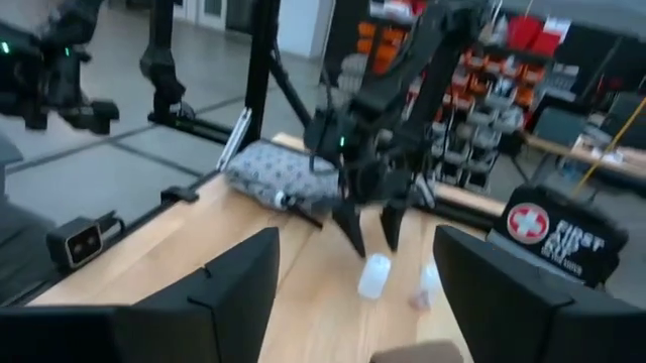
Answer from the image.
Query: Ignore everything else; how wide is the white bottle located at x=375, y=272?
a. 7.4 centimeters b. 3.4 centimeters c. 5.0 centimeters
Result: b
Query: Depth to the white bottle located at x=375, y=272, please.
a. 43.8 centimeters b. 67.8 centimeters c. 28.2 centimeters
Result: a
